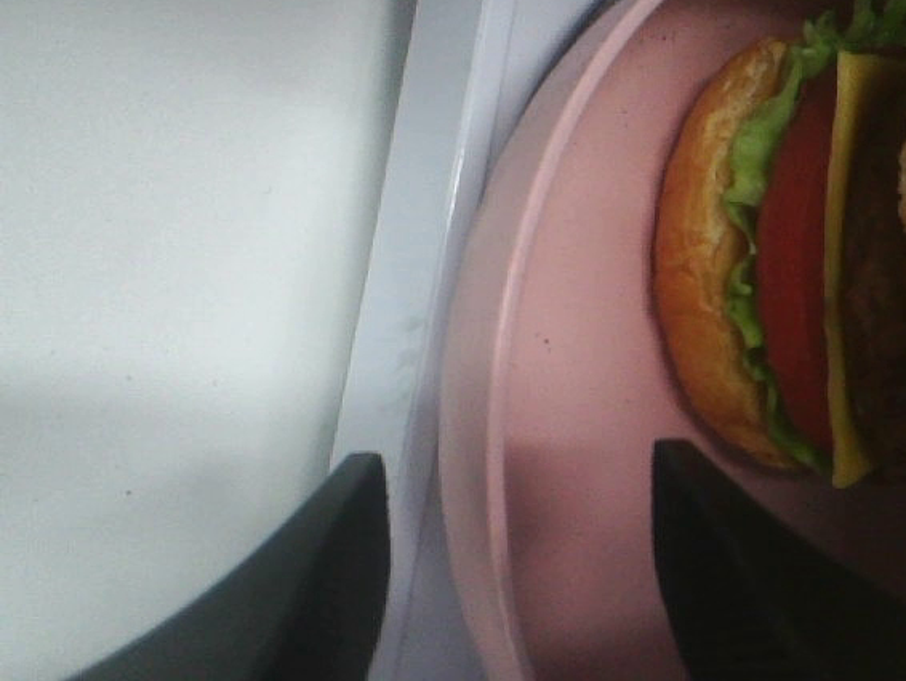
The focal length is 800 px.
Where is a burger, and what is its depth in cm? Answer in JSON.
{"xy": [841, 225], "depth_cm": 15.6}
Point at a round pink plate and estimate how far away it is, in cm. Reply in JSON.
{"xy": [561, 393], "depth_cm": 17.5}
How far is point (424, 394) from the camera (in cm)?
15.6
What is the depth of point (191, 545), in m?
0.177
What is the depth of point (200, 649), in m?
0.070
